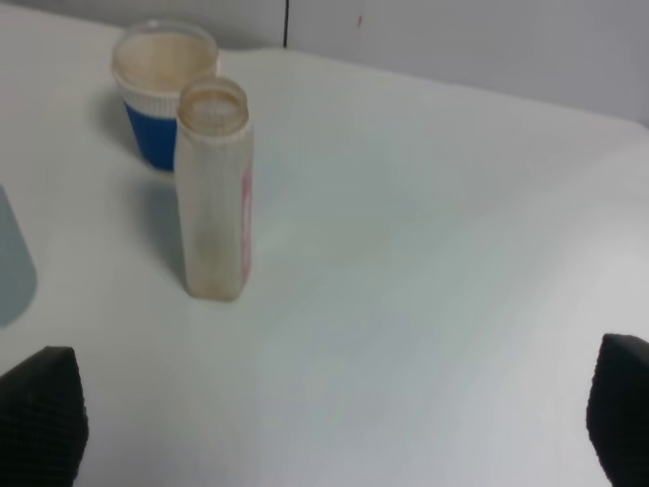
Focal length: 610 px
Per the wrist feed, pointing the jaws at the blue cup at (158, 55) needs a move up.
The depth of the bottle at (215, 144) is 328mm.
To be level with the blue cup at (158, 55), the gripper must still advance 396mm.
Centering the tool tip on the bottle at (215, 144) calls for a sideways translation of 61mm to the left.
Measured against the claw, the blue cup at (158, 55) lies left.
